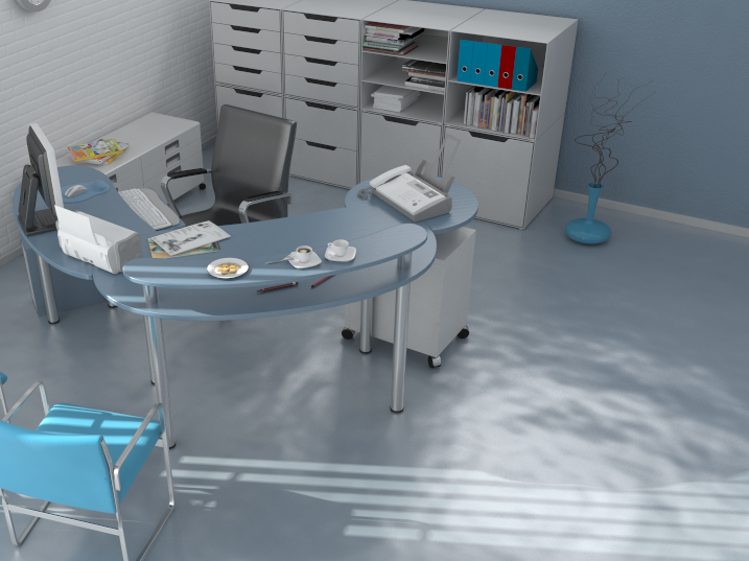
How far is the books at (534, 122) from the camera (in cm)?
539.3
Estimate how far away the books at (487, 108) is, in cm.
554.3
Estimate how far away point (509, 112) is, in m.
5.458
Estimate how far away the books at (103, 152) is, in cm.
570.6
